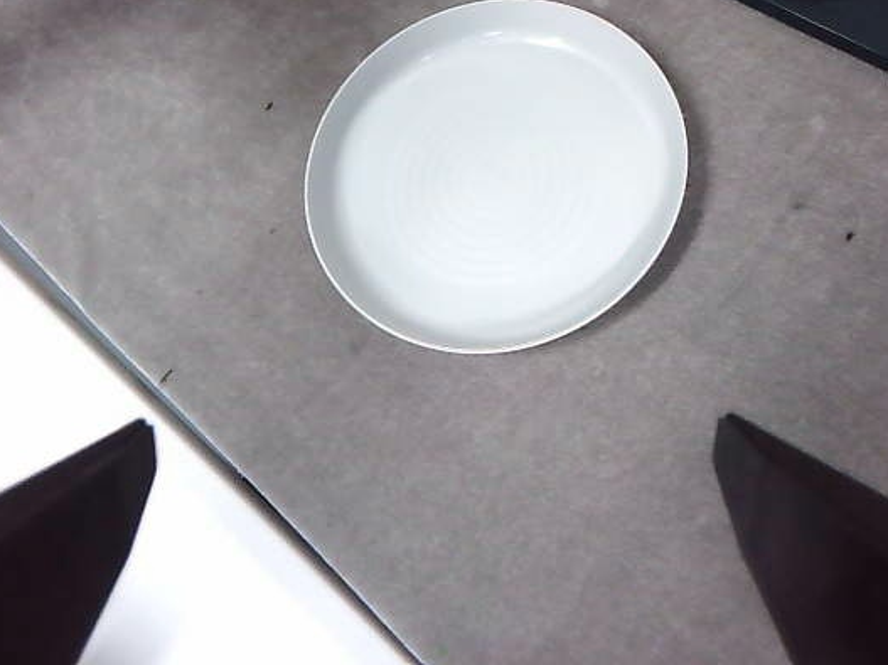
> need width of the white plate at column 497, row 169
About 18.3 centimeters.
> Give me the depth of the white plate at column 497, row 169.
About 37.6 centimeters.
